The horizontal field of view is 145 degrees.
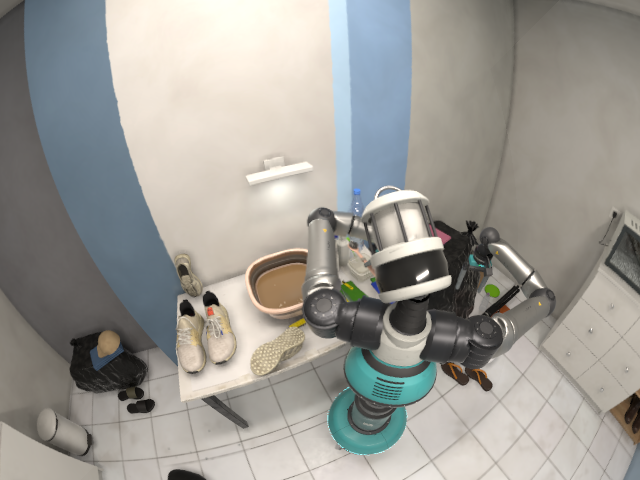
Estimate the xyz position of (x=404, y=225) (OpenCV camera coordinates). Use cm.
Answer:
(13.9, -2.4, 39.9)

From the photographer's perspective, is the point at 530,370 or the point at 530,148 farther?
the point at 530,148

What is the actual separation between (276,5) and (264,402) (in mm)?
1983

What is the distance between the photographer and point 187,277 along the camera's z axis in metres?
0.99

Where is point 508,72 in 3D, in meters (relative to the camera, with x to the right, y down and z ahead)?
(1.441, -1.281, 1.238)

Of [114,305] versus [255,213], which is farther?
[114,305]

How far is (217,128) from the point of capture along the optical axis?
32.12 inches

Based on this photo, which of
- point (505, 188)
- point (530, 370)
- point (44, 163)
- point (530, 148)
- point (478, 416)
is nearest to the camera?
point (44, 163)

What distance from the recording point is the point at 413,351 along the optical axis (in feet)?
1.46

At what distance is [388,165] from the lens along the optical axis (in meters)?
1.25

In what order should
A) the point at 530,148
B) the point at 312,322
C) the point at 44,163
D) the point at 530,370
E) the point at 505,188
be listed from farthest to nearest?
the point at 505,188
the point at 530,148
the point at 530,370
the point at 44,163
the point at 312,322

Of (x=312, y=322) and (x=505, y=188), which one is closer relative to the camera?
(x=312, y=322)

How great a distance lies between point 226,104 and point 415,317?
35.07 inches

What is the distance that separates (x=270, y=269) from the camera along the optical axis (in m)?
1.15

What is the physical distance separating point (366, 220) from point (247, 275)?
2.355ft

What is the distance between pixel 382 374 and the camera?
1.599ft

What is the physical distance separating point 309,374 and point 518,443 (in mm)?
1479

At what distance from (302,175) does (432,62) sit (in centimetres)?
93.3

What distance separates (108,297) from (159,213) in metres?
0.94

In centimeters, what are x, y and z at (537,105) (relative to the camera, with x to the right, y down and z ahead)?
(164.1, -101.5, 120.0)

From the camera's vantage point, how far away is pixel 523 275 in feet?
1.83

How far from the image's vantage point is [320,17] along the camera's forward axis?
713 mm

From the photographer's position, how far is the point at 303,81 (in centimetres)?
84.9
